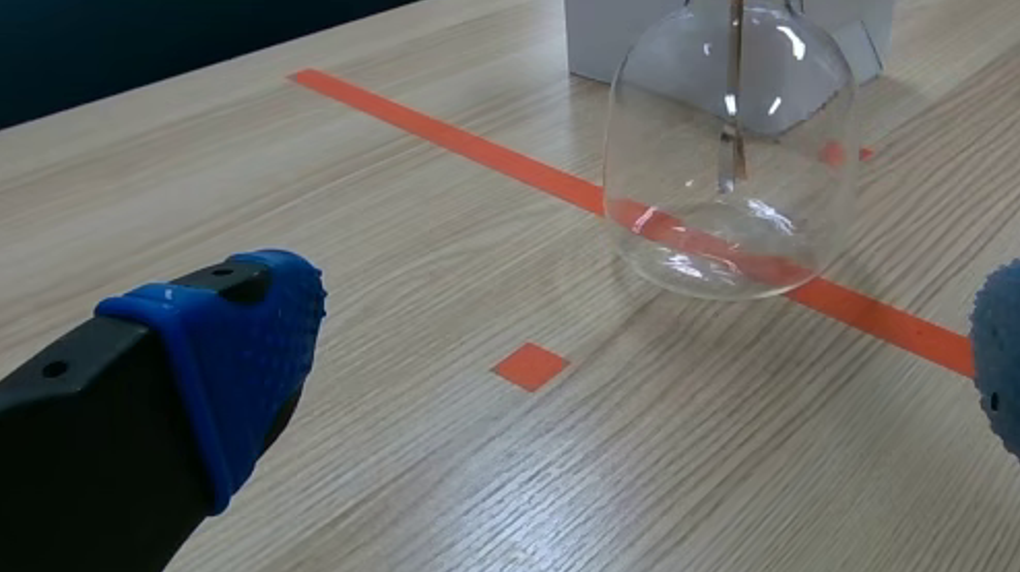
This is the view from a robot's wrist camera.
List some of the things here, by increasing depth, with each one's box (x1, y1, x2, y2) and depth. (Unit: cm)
orange tape: [493, 343, 570, 392]; 28.2 cm
orange tape: [291, 70, 975, 378]; 28.3 cm

